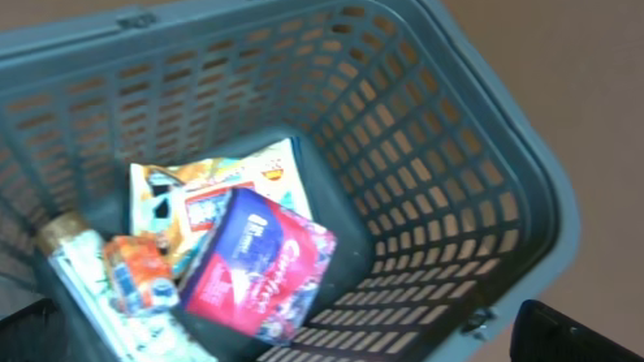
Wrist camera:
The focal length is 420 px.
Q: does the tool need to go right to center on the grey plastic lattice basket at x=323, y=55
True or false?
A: True
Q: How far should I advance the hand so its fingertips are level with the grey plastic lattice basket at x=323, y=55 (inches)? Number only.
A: 15.3
